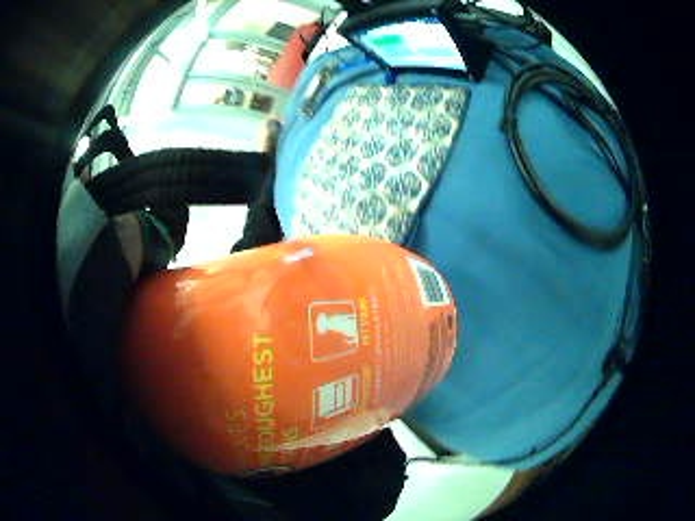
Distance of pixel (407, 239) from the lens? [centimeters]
It's about 15.1 cm away.
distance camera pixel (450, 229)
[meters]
It's 0.127 m away.
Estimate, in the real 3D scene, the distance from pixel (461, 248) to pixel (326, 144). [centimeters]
Around 24.2 cm, point to point.
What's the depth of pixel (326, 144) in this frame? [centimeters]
It's 23.8 cm away.
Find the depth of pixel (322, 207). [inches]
The camera is 9.2 in from pixel (322, 207).
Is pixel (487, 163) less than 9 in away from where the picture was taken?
Yes.
